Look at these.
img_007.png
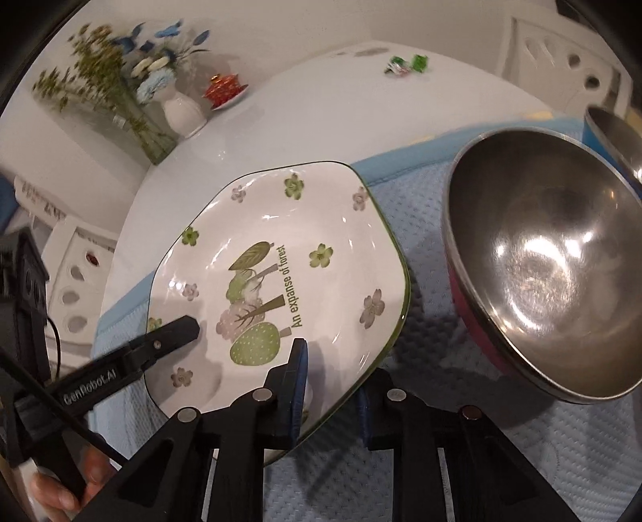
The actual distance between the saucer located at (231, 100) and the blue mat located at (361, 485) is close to 67.3 centimeters.
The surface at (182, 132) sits 45.9 centimeters from the camera.
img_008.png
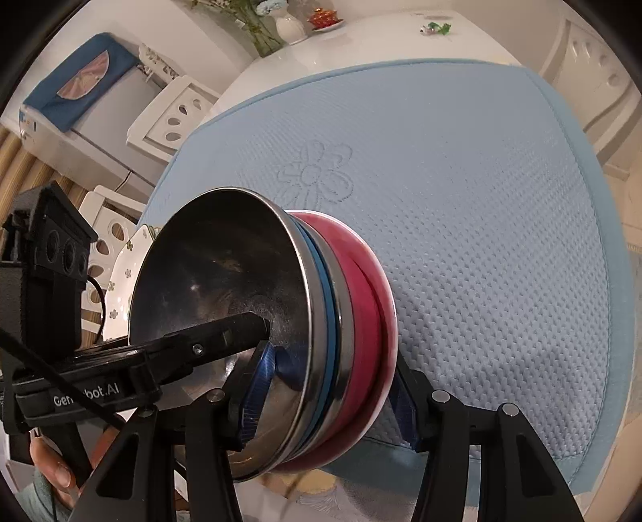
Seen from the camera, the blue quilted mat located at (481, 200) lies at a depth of 14.9 centimeters.
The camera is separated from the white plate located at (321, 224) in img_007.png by 13.2 centimeters.
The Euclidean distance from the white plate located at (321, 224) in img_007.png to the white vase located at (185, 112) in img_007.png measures 56.8 centimeters.
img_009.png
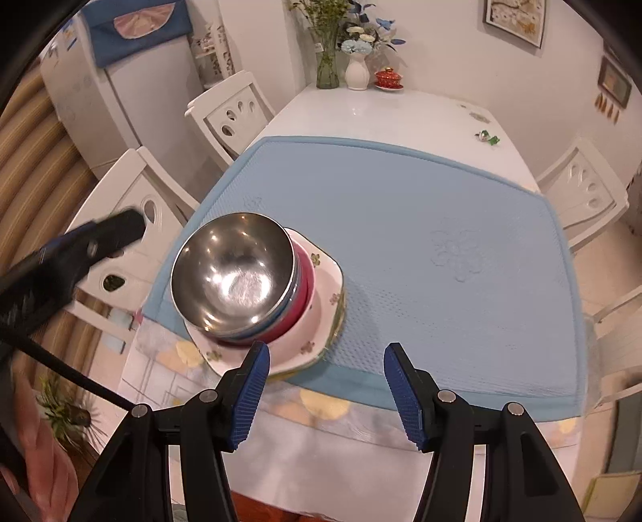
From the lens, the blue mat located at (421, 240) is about 34.7 centimeters away.
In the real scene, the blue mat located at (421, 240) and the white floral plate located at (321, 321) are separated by 20.3 centimeters, point to point.
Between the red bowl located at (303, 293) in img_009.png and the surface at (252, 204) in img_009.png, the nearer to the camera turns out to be the red bowl located at (303, 293) in img_009.png.
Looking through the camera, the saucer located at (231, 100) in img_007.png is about 44.4 centimeters away.
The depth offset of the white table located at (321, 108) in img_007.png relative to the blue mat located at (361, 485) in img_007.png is 17.3 centimeters.
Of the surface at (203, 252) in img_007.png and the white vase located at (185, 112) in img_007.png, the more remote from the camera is the white vase located at (185, 112) in img_007.png.
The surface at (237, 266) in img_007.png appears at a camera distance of 14.8 centimeters.
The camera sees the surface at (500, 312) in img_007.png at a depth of 8.7 centimeters.
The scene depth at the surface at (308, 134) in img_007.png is 22.4 centimeters.
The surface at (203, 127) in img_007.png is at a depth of 47.0 centimeters.
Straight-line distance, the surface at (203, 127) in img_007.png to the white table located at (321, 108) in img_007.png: 39.9 centimeters.
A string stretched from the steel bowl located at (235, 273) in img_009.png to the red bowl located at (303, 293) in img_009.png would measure 6.8 centimeters.
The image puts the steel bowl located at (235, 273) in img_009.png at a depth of 22.5 centimeters.
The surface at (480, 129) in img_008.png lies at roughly 16.5 centimeters from the camera.
